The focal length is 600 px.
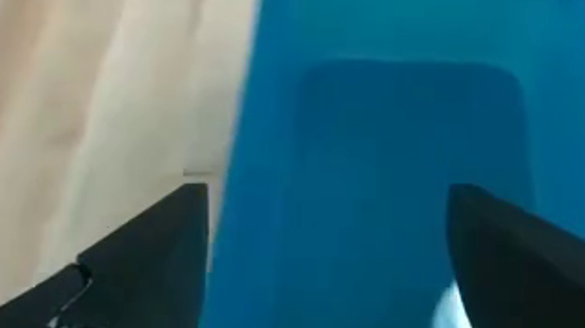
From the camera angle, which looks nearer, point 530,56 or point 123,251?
point 123,251

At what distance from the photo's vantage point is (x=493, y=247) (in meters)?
0.09

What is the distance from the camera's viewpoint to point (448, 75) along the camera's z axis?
0.944 feet

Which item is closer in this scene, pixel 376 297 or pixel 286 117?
pixel 376 297

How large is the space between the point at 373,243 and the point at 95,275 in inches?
7.51

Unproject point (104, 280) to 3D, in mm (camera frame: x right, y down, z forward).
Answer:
(-22, 13, 70)

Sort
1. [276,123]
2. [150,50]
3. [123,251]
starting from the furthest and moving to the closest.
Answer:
1. [150,50]
2. [276,123]
3. [123,251]

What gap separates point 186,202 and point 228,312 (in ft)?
0.38

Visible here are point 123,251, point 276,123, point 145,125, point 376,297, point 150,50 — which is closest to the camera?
point 123,251

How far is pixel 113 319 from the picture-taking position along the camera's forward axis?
6.3cm

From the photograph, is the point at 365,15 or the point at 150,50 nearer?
the point at 365,15

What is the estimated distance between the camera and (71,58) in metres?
0.32

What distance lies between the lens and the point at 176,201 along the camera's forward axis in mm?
98

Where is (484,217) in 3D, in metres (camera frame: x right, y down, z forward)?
(0.029, 0.008, 0.092)

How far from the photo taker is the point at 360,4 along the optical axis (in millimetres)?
267

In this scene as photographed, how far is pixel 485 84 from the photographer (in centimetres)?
28.3

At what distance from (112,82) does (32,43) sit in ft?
0.19

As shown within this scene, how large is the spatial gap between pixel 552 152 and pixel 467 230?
177 millimetres

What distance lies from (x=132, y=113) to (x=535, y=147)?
0.619 ft

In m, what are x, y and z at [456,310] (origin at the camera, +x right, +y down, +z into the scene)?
(0.045, 0.040, 0.171)

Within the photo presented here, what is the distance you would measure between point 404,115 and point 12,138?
0.628ft

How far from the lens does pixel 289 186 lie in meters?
0.27

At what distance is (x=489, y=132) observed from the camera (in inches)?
10.70
